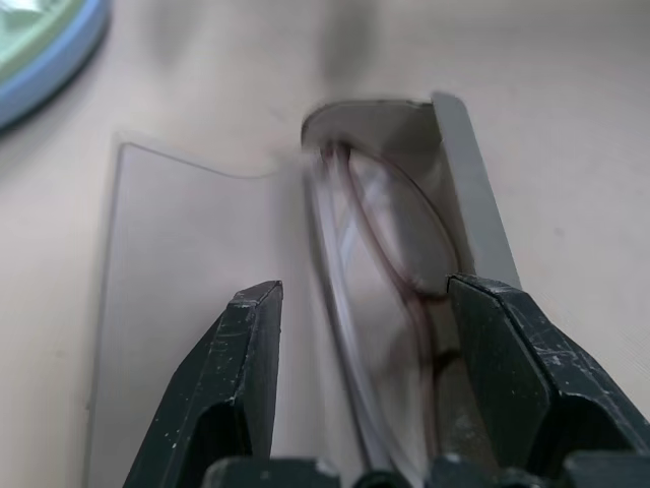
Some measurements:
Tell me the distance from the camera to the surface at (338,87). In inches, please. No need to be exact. 7 inches
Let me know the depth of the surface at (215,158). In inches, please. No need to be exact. 7 inches
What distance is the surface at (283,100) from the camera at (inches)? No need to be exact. 7 inches
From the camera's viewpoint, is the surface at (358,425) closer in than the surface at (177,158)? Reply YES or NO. YES
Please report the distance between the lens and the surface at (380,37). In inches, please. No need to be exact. 7 inches
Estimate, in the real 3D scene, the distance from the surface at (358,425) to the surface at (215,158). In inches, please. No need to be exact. 5 inches
